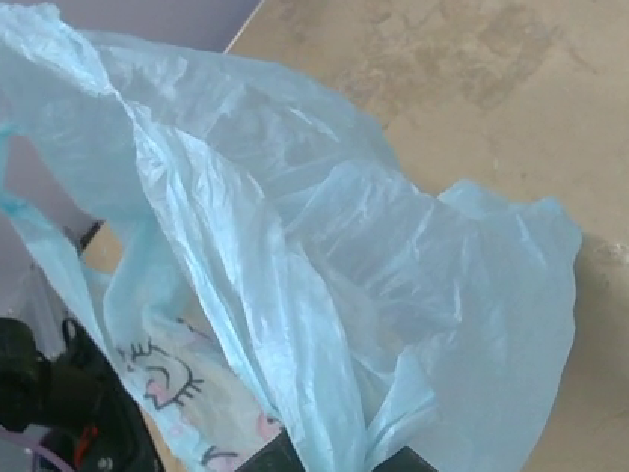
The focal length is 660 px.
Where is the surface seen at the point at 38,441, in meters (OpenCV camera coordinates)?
(-0.288, 0.215, 0.683)

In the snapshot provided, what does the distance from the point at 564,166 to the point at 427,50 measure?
0.606ft

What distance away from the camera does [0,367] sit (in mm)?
568

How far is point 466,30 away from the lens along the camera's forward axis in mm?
539

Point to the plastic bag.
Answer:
(303, 264)

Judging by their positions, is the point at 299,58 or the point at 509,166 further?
the point at 299,58

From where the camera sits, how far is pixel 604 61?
1.449ft

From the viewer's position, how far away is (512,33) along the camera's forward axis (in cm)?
50.6

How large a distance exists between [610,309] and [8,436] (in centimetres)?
63.4

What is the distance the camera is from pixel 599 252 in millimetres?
388

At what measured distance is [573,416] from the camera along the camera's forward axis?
359 millimetres

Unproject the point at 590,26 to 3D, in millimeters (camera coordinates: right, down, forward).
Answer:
(194, -147, 460)

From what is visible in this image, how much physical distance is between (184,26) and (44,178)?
0.839ft

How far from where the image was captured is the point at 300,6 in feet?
2.357

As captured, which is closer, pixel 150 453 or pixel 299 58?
pixel 150 453

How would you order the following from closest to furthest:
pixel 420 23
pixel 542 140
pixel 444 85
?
pixel 542 140
pixel 444 85
pixel 420 23

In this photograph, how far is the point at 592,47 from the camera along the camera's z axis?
45.2 centimetres

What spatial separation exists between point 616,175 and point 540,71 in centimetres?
11.0
